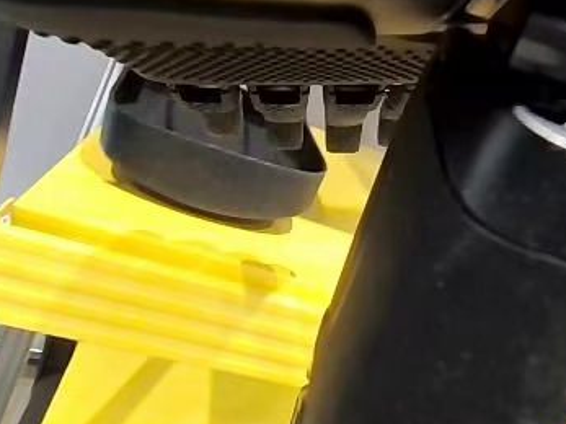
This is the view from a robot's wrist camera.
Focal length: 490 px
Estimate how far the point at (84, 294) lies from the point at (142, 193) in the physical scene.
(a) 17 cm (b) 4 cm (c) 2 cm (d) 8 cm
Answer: (d)
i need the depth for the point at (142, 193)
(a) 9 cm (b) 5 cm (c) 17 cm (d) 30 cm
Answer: (d)
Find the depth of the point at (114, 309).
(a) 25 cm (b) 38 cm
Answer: (a)
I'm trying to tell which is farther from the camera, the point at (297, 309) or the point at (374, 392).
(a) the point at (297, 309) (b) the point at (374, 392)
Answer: (a)
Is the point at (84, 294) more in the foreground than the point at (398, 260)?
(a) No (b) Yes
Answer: (a)
